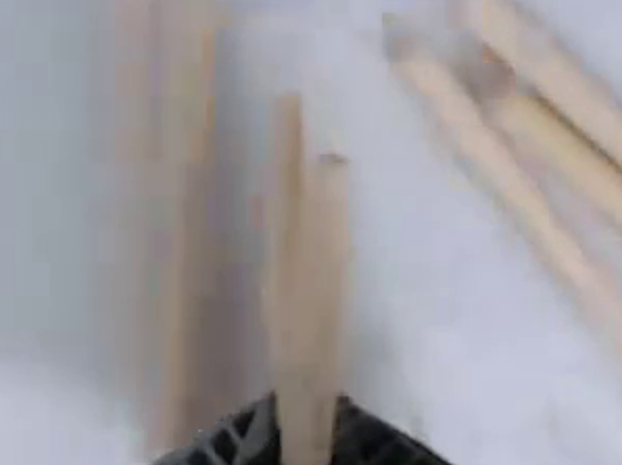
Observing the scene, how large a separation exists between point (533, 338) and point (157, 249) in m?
0.052

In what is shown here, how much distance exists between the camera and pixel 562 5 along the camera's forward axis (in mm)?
115

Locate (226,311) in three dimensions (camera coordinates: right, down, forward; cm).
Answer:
(-1.1, 1.1, 12.6)

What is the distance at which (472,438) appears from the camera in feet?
0.425

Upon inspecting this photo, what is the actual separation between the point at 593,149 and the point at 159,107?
0.180 ft

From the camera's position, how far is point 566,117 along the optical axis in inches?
4.58

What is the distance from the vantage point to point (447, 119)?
11.9 centimetres

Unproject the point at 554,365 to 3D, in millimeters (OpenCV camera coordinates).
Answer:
(33, 18, 127)

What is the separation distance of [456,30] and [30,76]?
0.174 feet

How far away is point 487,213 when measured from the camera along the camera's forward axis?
12.2 centimetres

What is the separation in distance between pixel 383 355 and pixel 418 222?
0.019 m

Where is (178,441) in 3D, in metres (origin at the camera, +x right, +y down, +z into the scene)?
(-0.018, 0.029, 0.131)

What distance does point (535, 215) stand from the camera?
0.121m

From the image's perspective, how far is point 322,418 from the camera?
0.402 ft

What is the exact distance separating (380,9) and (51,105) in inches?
1.69

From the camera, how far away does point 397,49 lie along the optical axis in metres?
0.117

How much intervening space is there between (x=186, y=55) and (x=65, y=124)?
0.70 inches

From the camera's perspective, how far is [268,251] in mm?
124
